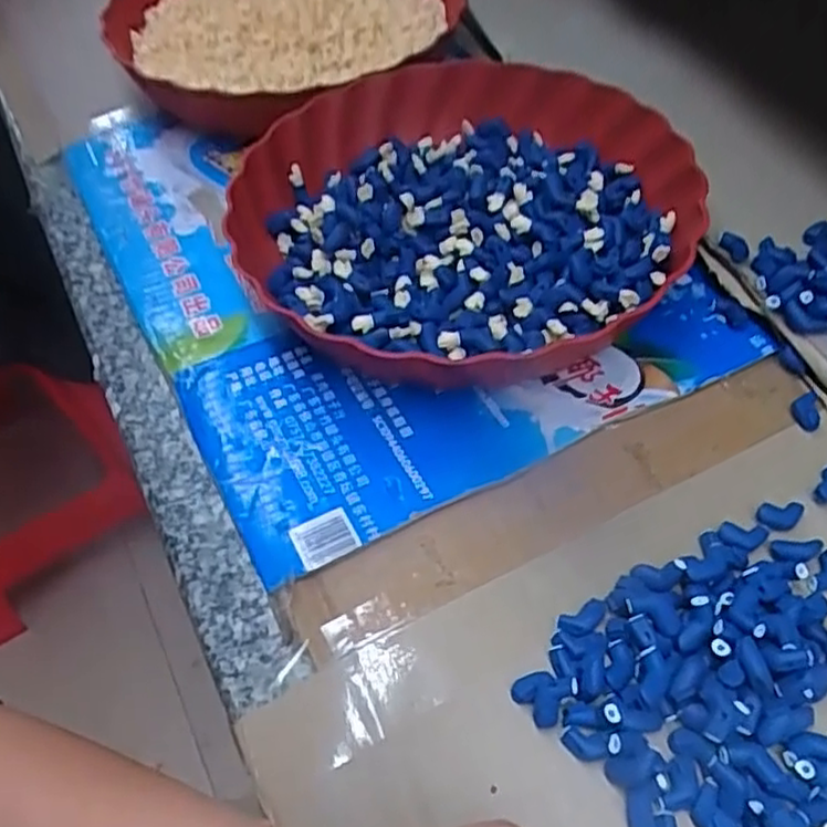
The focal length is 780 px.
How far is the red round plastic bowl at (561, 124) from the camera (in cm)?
43.6
